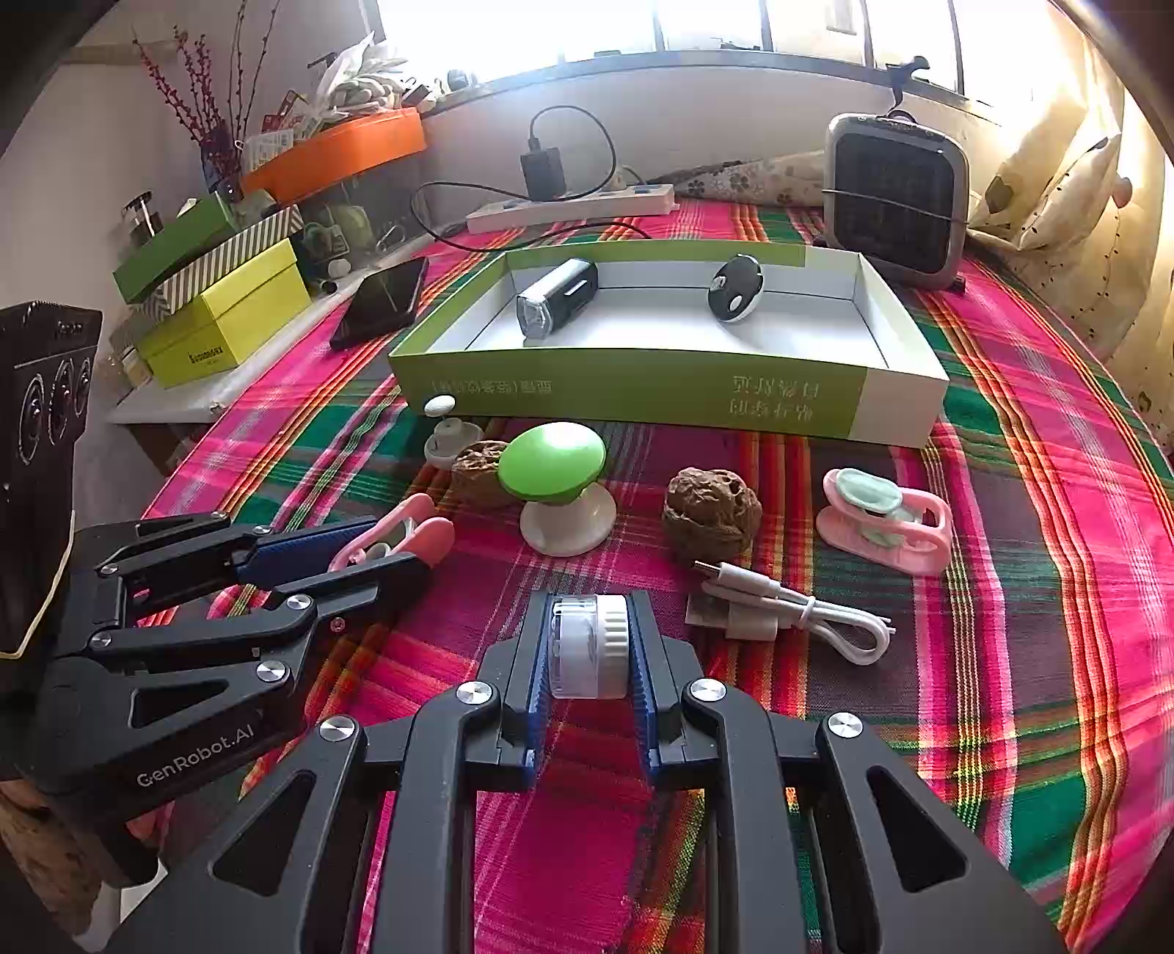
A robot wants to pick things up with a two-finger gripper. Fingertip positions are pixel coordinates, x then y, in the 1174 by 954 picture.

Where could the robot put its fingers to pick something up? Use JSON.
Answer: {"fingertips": [[687, 713], [743, 525]]}

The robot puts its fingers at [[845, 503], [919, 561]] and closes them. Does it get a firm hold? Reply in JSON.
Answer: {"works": false, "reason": "too_narrow"}

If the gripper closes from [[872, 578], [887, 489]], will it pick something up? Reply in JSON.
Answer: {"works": true}

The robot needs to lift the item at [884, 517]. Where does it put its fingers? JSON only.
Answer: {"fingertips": [[785, 503], [966, 578]]}

